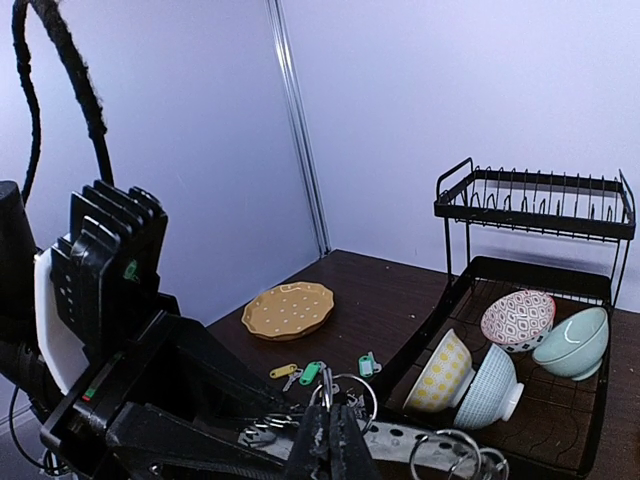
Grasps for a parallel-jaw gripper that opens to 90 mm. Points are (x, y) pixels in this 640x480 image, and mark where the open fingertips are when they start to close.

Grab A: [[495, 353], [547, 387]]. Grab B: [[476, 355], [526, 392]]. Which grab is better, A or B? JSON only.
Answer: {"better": "B", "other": "slips"}

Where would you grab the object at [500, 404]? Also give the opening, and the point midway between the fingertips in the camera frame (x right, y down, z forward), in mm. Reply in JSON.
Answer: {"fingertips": [[458, 392], [524, 374]], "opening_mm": 82, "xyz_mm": [188, 164, 324]}

